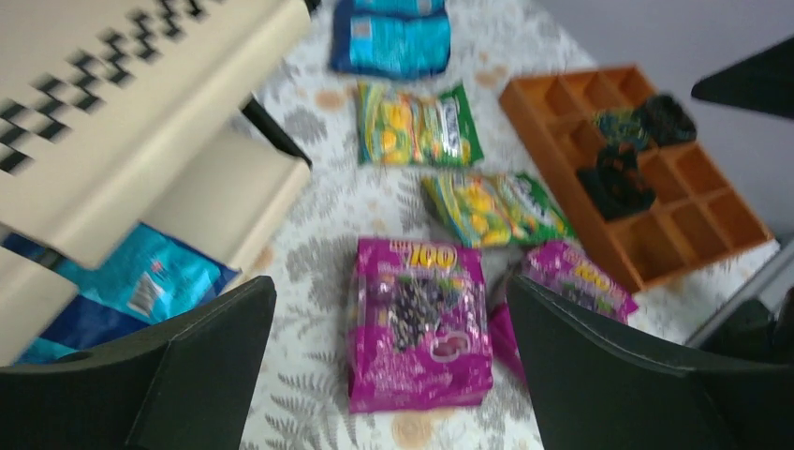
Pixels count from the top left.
Does the magenta bag seen at <420, 353> or the orange-brown compartment tray sit farther from the camera?
(A) the orange-brown compartment tray (B) the magenta bag
Answer: (A)
What's the magenta bag seen at <420, 353>'s width?
(A) 13.2 centimeters (B) 22.3 centimeters
Answer: (A)
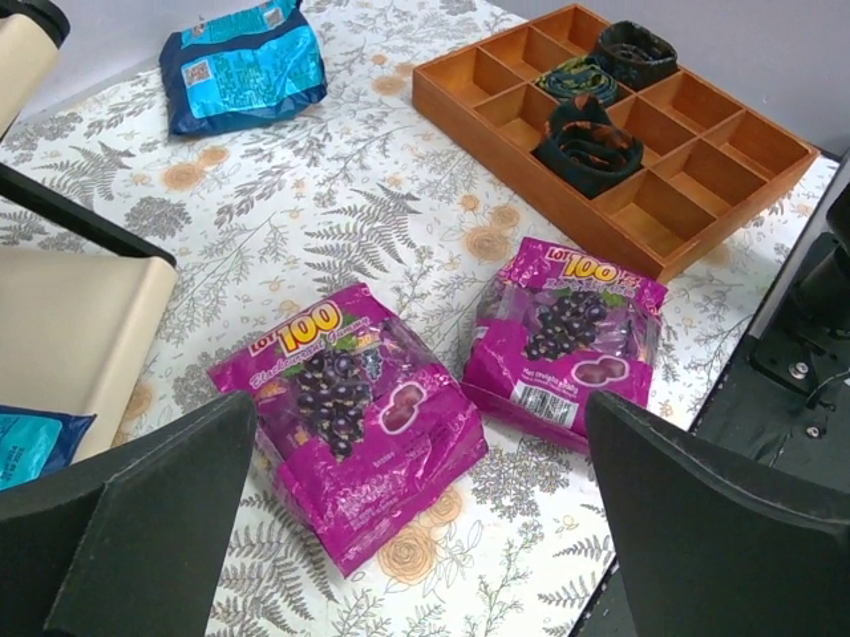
Does the blue bag seen at <239, 63> or the magenta bag seen at <372, 430> sit farther from the camera?
(A) the blue bag (B) the magenta bag
Answer: (A)
